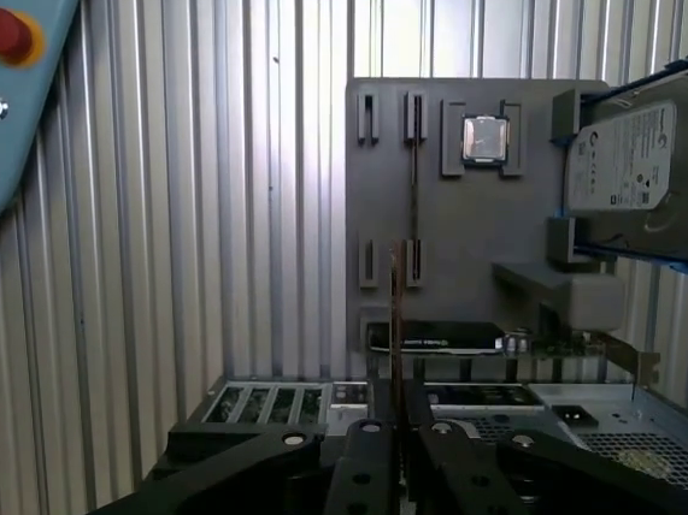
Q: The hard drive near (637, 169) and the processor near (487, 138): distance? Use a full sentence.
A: The processor near (487, 138) lies at a distance from the hard drive near (637, 169) of about 0.109 m.
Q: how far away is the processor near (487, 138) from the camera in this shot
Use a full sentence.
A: The camera sees the processor near (487, 138) at a depth of 0.353 m.
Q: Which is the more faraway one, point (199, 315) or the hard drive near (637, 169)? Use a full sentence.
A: Of point (199, 315) and the hard drive near (637, 169), the camera is farther from point (199, 315).
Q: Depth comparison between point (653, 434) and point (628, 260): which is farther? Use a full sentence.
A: Of point (653, 434) and point (628, 260), the one sitting further away is point (628, 260).
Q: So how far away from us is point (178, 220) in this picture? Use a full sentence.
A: The distance between the lens and point (178, 220) is 0.379 m.
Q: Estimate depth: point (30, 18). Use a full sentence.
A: Relative to the camera, point (30, 18) sits at a depth of 0.329 m.
